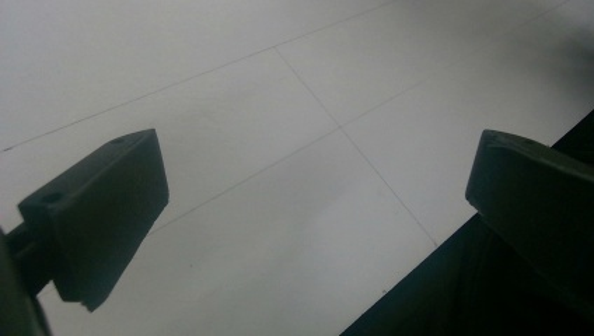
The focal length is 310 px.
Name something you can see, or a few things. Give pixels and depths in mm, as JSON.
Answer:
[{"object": "white table", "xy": [280, 105], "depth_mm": 232}]

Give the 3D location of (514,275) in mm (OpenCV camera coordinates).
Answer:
(146, 72, 202)

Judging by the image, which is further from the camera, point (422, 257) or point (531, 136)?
point (531, 136)

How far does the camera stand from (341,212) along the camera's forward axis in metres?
0.20

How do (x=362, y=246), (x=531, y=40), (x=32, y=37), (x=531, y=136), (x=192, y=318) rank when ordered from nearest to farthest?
(x=192, y=318)
(x=362, y=246)
(x=32, y=37)
(x=531, y=136)
(x=531, y=40)

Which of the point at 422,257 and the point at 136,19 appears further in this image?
the point at 136,19

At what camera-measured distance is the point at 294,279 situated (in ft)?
0.59

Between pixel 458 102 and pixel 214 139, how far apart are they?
0.683 ft

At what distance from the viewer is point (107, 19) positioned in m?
0.24

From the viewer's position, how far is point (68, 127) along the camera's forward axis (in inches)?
7.77

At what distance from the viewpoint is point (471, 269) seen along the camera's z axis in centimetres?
20.0

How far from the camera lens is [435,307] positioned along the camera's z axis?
0.19 meters

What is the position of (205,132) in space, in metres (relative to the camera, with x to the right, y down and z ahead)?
(-0.064, -0.025, 0.212)

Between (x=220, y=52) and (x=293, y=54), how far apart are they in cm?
6.0

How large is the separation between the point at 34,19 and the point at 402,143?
0.30 meters

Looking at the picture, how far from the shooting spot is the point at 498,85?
0.922 ft

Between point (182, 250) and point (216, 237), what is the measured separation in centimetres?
2.0

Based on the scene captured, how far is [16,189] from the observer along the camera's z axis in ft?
0.58
